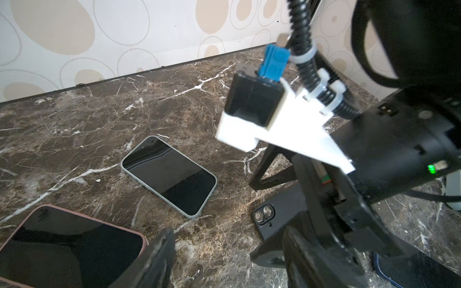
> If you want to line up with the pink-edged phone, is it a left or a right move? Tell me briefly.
The pink-edged phone is positioned to the gripper's left.
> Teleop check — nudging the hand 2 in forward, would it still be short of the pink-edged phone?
yes
